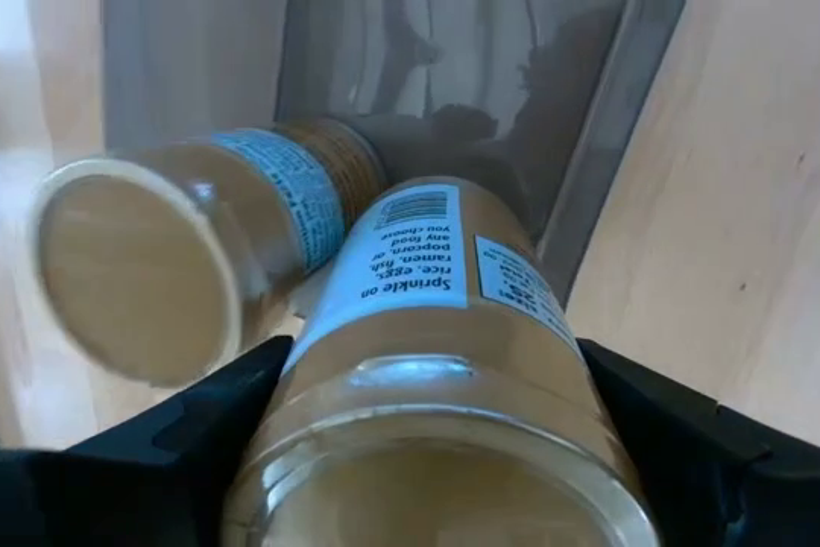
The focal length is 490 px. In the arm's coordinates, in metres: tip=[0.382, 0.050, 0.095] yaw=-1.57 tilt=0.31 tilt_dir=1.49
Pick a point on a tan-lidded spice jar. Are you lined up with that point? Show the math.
Tan-lidded spice jar: pixel (430, 379)
Spot straight below the gripper: (431, 364)
Error right in the image ≈ 0.009 m
Error up in the image ≈ 0.021 m (measured parallel to the ground, though from here the point appears below the landing spot)
Image right, in the arm's axes = (cos(yaw), sin(yaw)) = (cos(-1.57), sin(-1.57)) = (0.001, -1.000)
Image up, in the arm's axes = (-sin(yaw), cos(yaw)) = (1.000, 0.001)
Move = error right × image right + error up × image up = 0.009 × (0.001, -1.000) + 0.021 × (1.000, 0.001) = (0.021, -0.009) m
Goal = tip + move = (0.382, 0.050) + (0.021, -0.009) = (0.403, 0.041) m
Distance to move = √(0.021² + (-0.009)²) = 0.023 m
Lined up (within 0.02 m)? 0.023 ≥ 0.02, so no
